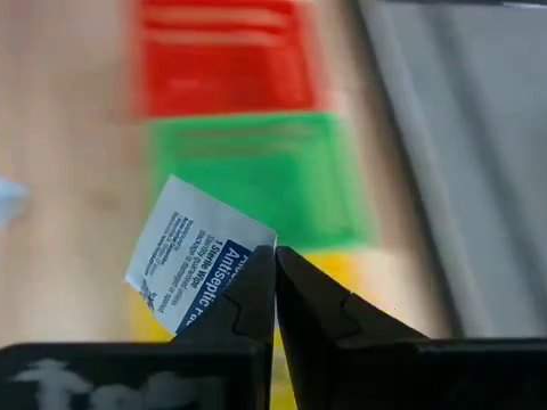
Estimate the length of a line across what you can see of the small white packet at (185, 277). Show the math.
Physical size ~ 4.4 cm
Endpoints: (161, 322), (225, 204)
Apparent size = sqrt((225 - 161)**2 + (322 - 204)**2) = 134 px
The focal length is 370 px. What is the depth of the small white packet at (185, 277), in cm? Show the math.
Depth = focal length * physical size / apparent size = 370 * 4.4 / 134 = 12.1 cm
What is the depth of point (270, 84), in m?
0.362
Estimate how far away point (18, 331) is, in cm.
27.7
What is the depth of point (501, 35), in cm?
46.8
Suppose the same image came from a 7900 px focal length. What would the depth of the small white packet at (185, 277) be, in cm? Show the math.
Depth = focal length * physical size / apparent size = 7900 * 4.4 / 134 = 259.4 cm
